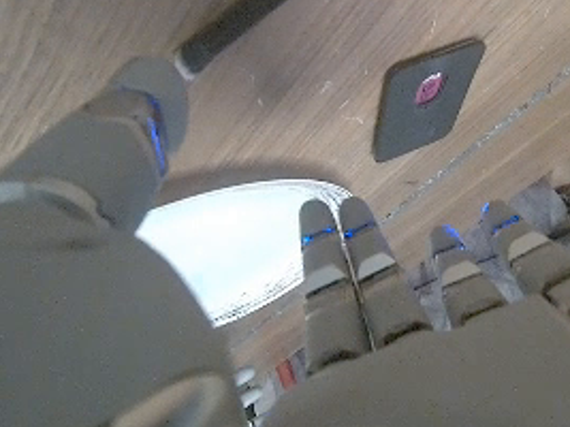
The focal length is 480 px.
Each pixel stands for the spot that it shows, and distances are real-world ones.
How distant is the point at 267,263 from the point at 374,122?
0.588ft

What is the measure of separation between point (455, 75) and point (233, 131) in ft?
0.438

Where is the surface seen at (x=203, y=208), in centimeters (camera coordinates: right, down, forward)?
(-4.4, -0.3, 30.8)

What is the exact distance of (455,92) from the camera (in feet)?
0.956

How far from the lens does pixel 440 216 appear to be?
548 millimetres

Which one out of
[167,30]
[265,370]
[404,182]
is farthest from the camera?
[265,370]

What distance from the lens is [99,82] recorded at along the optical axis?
0.200 meters

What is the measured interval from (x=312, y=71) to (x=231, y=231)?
0.149m

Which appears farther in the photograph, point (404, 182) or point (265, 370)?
point (265, 370)

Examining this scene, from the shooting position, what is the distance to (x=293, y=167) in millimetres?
312

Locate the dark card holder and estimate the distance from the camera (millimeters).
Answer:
(430, 97), 290 millimeters

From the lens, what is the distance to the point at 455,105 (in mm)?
306

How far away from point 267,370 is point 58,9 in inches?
33.58

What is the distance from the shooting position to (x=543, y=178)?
0.597 meters

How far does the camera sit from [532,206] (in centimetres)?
60.9

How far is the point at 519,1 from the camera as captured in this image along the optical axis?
24.3 centimetres

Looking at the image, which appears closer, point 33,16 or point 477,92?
point 33,16

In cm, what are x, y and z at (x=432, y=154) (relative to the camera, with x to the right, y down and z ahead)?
(12.3, -4.5, 38.0)
